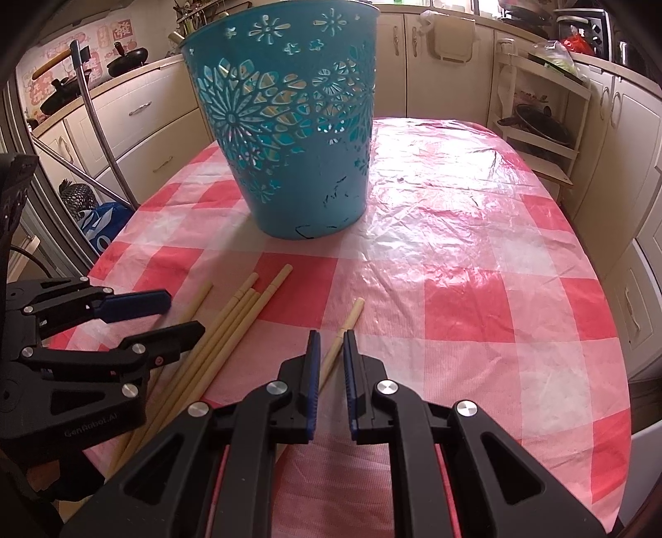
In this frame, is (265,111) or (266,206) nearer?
(265,111)

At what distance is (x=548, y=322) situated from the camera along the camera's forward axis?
0.381ft

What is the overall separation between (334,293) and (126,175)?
3.995ft

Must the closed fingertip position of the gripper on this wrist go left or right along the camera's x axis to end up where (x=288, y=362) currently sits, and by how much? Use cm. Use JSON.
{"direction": "left", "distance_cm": 1.9}

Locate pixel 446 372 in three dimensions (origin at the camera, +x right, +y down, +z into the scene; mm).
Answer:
(57, 48, 113)

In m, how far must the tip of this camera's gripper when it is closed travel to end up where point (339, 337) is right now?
0.006

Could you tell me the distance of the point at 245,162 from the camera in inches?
5.45

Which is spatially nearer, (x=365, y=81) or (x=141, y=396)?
(x=141, y=396)

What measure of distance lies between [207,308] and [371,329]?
106 mm

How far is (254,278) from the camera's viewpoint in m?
0.163

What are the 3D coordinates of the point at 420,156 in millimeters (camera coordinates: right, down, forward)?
(101, -141, 260)

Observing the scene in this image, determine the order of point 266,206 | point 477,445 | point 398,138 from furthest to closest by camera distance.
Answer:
point 398,138 → point 266,206 → point 477,445

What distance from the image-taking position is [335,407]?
0.358 ft

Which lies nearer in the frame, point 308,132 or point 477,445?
point 477,445

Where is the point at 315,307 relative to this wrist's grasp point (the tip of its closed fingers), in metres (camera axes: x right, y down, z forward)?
(-0.011, -0.019, 0.019)

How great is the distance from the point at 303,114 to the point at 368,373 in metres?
0.126

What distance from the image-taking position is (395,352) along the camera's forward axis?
0.124 meters

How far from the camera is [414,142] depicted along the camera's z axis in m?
0.285

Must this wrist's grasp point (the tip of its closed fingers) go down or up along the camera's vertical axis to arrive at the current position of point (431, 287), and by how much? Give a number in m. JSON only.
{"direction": "up", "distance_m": 0.030}

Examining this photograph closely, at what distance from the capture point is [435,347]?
122mm

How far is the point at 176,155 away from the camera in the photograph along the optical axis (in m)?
1.046

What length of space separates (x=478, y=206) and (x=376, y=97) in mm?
1015

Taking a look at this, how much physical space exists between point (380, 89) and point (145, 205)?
40.90 inches

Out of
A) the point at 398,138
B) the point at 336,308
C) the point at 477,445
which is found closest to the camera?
the point at 477,445

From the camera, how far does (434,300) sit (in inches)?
5.55

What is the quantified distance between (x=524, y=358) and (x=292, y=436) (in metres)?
0.126

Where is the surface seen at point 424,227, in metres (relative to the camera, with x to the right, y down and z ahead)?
(0.069, -0.038, 0.183)
